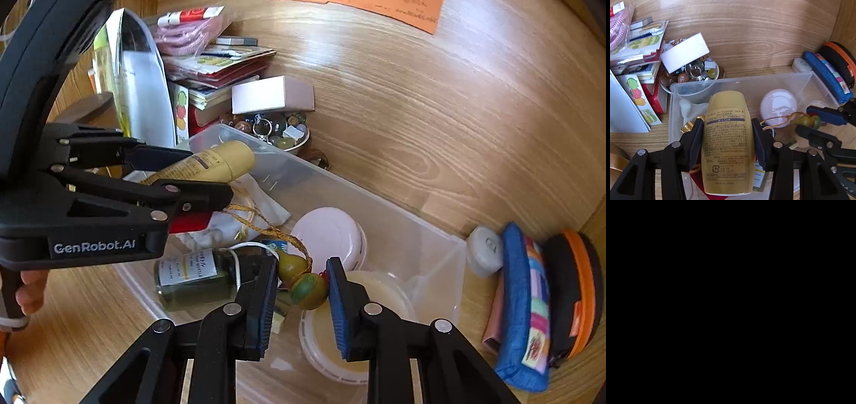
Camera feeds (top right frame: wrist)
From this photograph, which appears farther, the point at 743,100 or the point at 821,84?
the point at 821,84

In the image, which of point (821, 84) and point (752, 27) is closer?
point (821, 84)

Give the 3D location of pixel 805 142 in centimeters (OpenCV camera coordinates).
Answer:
(11.9, 7.2, 16.7)

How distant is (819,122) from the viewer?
123mm

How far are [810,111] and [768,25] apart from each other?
0.671 feet

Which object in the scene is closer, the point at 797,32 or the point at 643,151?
the point at 643,151

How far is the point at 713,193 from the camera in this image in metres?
0.073

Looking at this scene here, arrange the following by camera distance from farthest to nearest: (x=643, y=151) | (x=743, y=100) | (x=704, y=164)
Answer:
(x=743, y=100), (x=704, y=164), (x=643, y=151)

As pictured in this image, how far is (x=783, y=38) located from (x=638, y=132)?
1.262ft

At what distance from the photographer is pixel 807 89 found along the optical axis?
227 mm

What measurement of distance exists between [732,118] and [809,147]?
0.181 meters

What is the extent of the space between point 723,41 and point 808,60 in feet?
0.868

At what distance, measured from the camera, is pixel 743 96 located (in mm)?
132

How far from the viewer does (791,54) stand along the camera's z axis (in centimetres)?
31.8

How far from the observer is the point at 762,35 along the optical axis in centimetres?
24.7

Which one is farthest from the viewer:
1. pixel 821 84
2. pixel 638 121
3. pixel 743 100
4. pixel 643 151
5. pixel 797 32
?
pixel 797 32

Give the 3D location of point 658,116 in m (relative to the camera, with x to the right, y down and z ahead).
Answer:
(-0.137, 0.034, 0.194)

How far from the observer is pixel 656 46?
0.108 meters

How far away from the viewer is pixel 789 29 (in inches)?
9.85

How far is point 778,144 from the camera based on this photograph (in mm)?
79

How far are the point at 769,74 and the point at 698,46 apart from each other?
0.213 m

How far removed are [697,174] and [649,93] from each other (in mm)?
127

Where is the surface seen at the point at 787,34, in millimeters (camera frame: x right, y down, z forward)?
(144, -166, 260)
